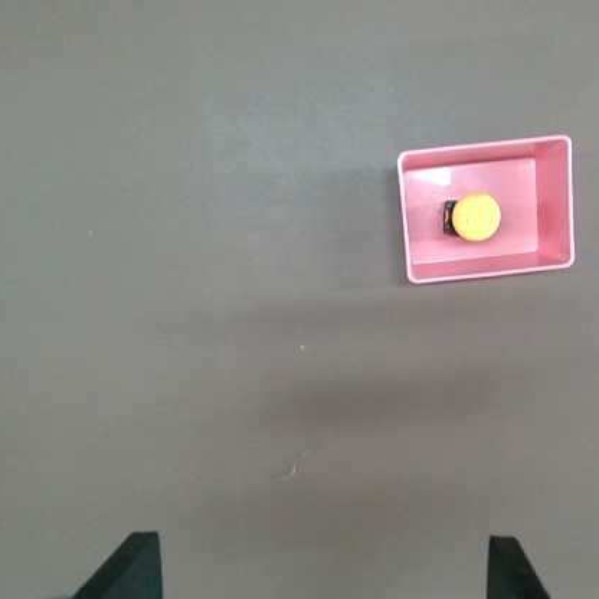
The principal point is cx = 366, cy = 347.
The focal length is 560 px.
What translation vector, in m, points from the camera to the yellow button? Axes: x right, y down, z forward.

(0.089, -0.111, 0.454)

